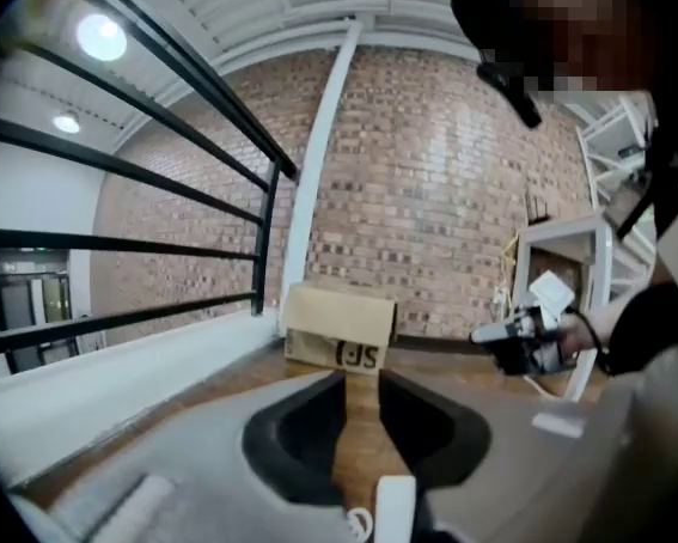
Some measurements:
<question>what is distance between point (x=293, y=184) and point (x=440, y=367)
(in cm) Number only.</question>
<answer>132.6</answer>
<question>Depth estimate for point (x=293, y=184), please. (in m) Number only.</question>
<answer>1.090</answer>
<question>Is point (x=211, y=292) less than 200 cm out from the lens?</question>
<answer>yep</answer>
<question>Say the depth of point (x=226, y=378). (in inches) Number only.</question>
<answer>19.1</answer>
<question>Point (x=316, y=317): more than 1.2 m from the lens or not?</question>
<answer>nope</answer>
